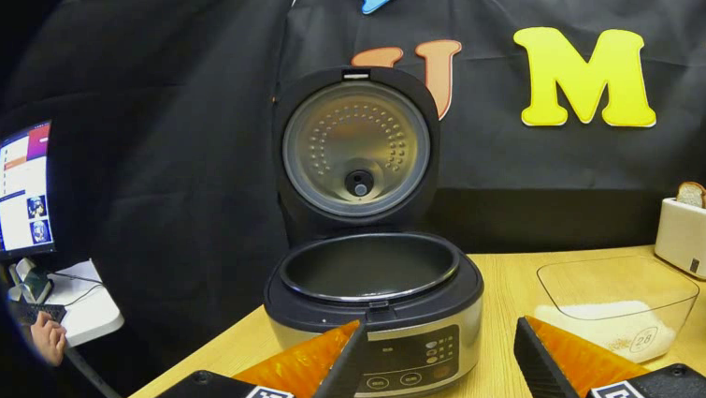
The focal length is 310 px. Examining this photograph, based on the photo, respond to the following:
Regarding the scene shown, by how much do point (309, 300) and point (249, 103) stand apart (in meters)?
0.77

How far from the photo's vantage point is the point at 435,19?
2.107ft

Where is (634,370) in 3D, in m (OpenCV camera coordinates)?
(0.088, 0.070, 0.049)

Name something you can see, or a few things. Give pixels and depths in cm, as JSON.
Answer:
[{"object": "rice cooker", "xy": [374, 311], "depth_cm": 20.6}, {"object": "white toaster", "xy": [696, 236], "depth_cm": 25.4}]

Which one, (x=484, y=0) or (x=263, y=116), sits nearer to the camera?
(x=484, y=0)

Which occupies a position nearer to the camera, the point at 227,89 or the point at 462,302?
the point at 462,302

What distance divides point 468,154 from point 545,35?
0.39 metres

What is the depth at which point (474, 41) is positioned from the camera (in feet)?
1.93

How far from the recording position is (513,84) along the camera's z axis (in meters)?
0.55

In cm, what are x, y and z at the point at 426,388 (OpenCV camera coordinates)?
(5.0, 19.0, 20.7)

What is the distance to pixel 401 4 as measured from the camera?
2.254ft

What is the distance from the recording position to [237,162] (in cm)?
81.3

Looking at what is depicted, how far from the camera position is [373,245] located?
378mm

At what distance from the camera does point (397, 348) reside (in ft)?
0.64

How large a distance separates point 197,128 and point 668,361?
107.8 centimetres

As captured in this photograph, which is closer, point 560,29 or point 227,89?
point 560,29

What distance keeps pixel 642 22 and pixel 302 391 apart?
89.9 centimetres

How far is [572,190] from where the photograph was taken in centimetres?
50.8
